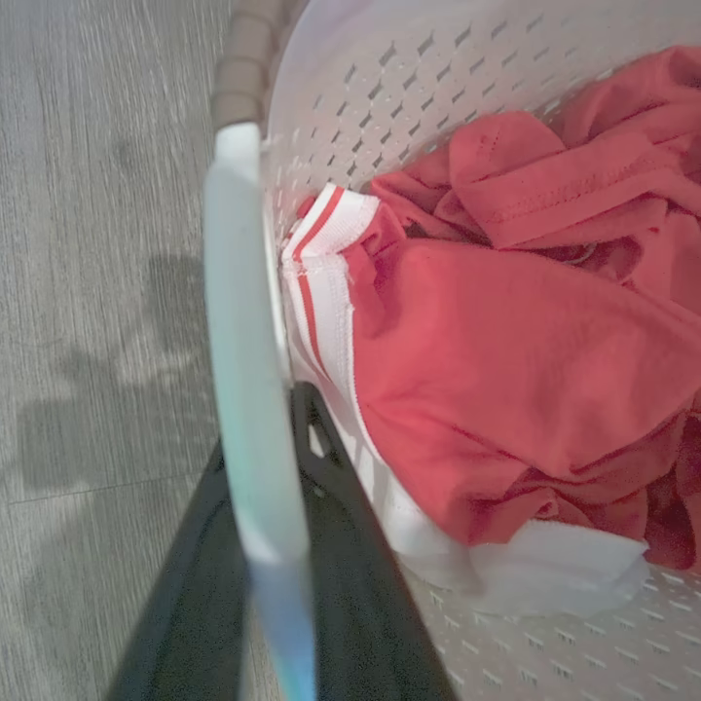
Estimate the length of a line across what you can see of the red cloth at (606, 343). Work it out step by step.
Real size ~ 18.0 cm
Edge pixels: (583, 524), (643, 59)
Apparent size = sqrt((643 - 583)**2 + (524 - 59)**2) = 469 px
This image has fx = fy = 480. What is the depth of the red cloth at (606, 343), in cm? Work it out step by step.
Distance = focal length * real size / apparent size = 480 * 18.0 / 469 = 18.4 cm
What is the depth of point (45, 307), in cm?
25.0
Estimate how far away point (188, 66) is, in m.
0.266
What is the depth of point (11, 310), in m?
0.247
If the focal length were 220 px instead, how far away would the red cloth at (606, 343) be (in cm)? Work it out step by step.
Distance = focal length * real size / apparent size = 220 * 18.0 / 469 = 8.4 cm
